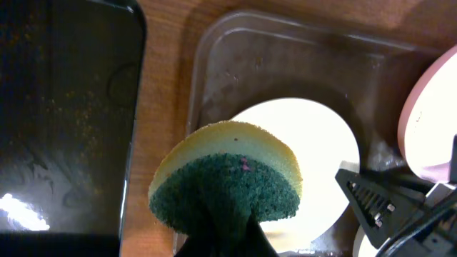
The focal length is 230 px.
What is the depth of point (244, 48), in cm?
22.5
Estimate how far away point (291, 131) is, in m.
0.253
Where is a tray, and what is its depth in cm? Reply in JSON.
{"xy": [270, 57], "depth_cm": 23.1}
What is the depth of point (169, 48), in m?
0.215
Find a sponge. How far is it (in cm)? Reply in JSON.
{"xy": [227, 178], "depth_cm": 7.5}
